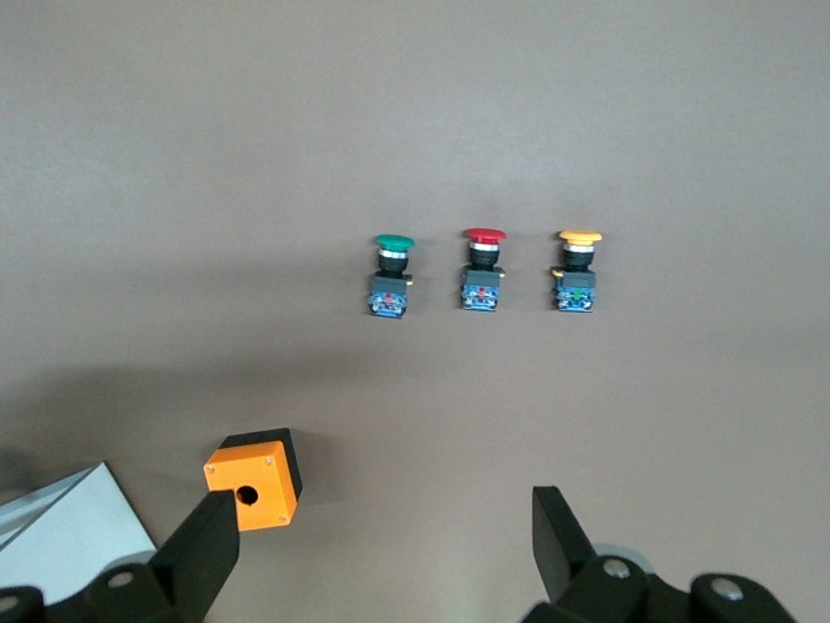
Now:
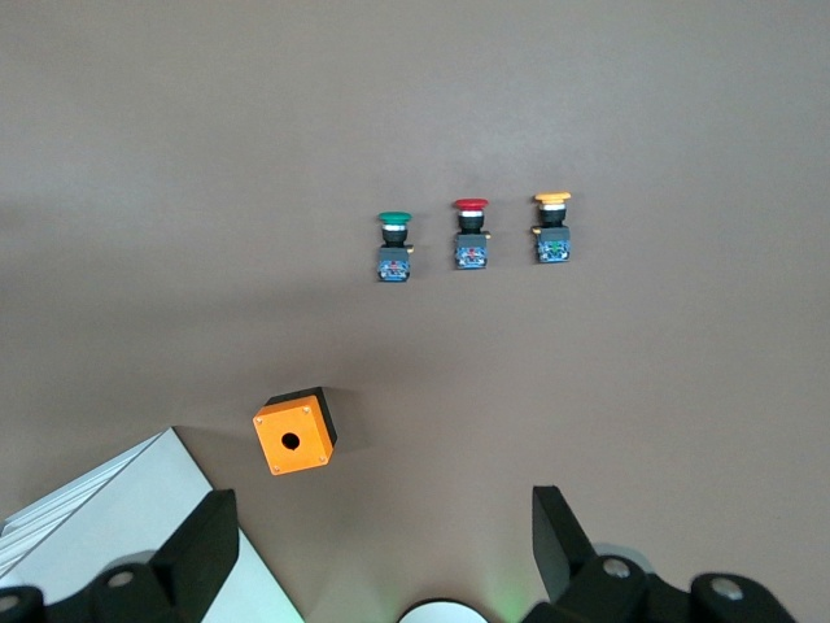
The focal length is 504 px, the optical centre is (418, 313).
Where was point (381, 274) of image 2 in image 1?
[373, 307]
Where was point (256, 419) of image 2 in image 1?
[207, 466]
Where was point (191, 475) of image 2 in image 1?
[123, 523]
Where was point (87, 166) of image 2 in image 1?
[23, 144]
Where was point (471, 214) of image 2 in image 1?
[485, 248]
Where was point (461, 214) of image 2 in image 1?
[472, 246]
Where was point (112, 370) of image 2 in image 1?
[35, 391]
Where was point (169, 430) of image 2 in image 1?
[101, 465]
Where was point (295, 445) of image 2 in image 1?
[252, 500]
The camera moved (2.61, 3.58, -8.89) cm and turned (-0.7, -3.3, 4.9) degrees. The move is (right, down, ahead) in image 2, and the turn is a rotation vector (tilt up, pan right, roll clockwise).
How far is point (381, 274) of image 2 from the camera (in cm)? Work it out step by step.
Same point in image 1: (373, 307)
Lens distortion: small
Corrected for the turn = (373, 307) rotated by (0.7, 3.3, -4.9) degrees = (401, 303)
Shift in y = 303 - 274 = 29 px
Pixels from centre = 303 - 313 = -10 px
Depth = (focal length · move down - pixels from centre · move ahead) / shift = (504 · 3.58 - (-10) · (-8.89)) / 29 = (1804.32 - 88.9) / 29 = 1715.42 / 29 = 59.2 cm
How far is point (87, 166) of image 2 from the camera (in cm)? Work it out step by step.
Same point in image 1: (23, 144)
Lens distortion: small
Corrected for the turn = (23, 144) rotated by (0.7, 3.3, -4.9) degrees = (54, 176)
Shift in x = 54 - 87 = -33 px
Pixels from centre = 54 - 418 = -364 px
Depth = (focal length · move right - pixels from centre · move ahead) / shift = (504 · 2.61 - (-364) · (-8.89)) / (-33) = (1315.44 - 3235.96) / (-33) = -1920.52 / (-33) = 58.2 cm
